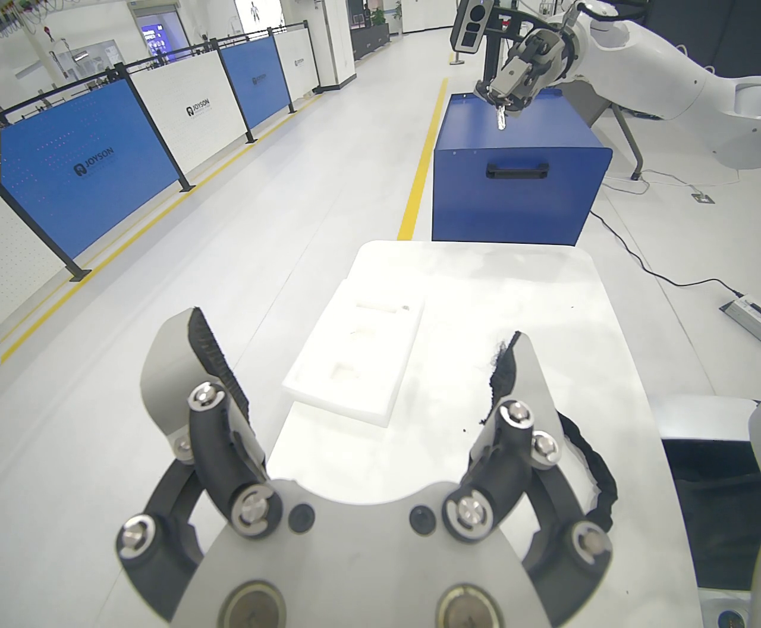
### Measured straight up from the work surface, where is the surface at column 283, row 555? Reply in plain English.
Its height is 0.398 m.

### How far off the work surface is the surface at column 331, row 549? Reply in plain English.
Its height is 0.397 m.

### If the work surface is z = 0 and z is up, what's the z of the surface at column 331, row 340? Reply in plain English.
It's 0.035 m up.

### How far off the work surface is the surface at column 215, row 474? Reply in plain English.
Its height is 0.400 m.

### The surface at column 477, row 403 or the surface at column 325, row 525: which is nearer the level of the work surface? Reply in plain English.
The surface at column 477, row 403 is lower.

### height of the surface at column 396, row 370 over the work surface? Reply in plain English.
It's 0.043 m up.

